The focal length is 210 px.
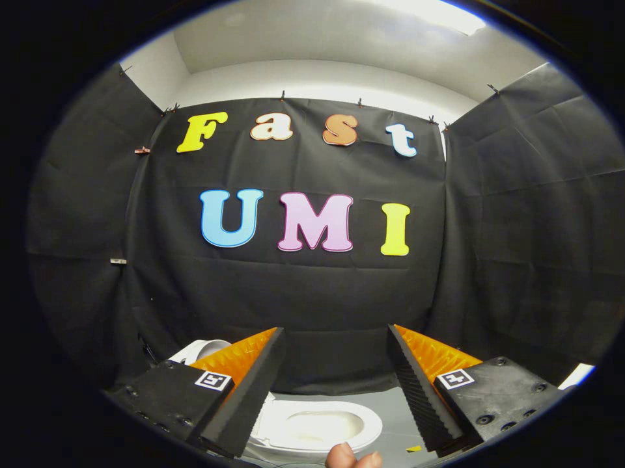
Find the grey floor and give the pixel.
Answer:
(394, 415)

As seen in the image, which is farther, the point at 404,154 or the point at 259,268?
the point at 404,154

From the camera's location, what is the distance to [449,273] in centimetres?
98.7

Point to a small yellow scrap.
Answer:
(413,448)

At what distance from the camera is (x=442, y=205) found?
109.5cm

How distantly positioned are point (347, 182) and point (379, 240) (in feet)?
1.230

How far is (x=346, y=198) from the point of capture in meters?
1.051

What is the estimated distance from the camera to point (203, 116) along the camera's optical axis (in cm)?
104.6

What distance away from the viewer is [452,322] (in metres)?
0.874

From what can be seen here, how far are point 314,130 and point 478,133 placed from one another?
3.167 ft

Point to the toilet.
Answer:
[314, 426]

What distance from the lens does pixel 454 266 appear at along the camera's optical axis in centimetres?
96.2

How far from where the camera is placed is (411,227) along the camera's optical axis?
1.062 m

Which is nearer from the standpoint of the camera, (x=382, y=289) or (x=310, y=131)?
(x=382, y=289)

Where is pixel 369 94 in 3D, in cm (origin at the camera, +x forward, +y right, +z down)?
(118.4, 36.6, -117.1)

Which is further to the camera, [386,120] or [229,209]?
[386,120]

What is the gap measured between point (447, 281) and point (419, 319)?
0.303m

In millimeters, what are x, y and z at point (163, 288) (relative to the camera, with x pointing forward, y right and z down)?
(900, -815, 314)

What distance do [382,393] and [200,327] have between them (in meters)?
1.165

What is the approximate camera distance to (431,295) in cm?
103.9
